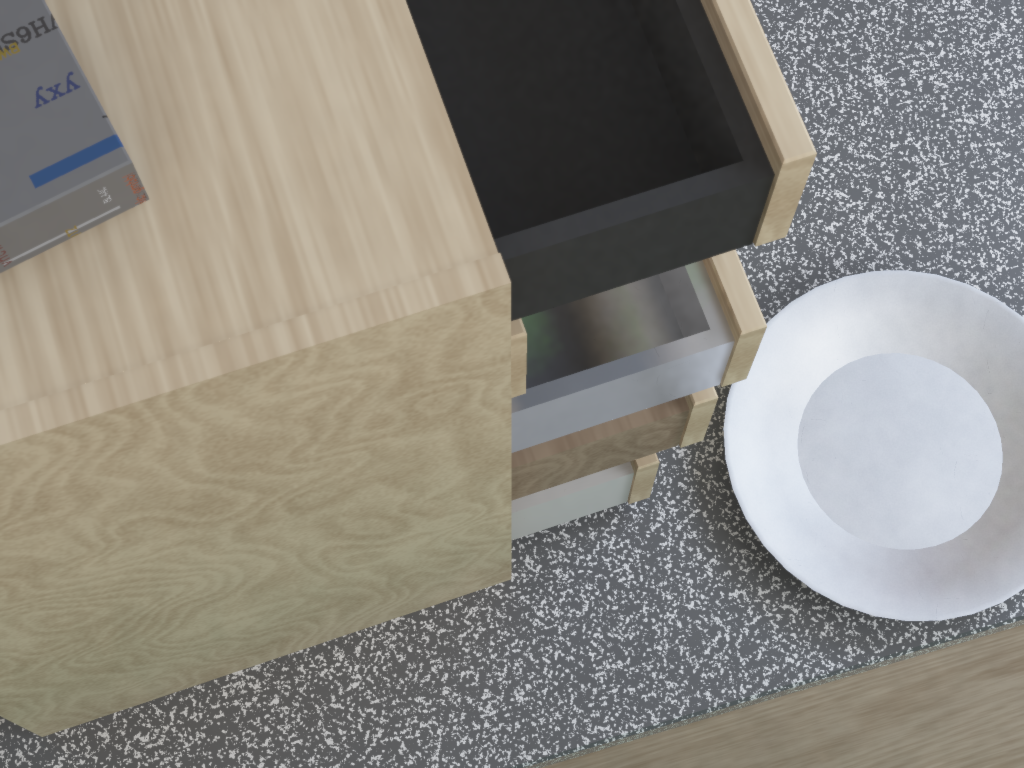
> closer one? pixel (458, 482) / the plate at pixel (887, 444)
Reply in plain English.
Pixel (458, 482) is in front.
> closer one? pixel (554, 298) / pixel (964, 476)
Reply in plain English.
Pixel (554, 298) is in front.
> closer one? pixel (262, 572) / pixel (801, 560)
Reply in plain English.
Pixel (262, 572) is in front.
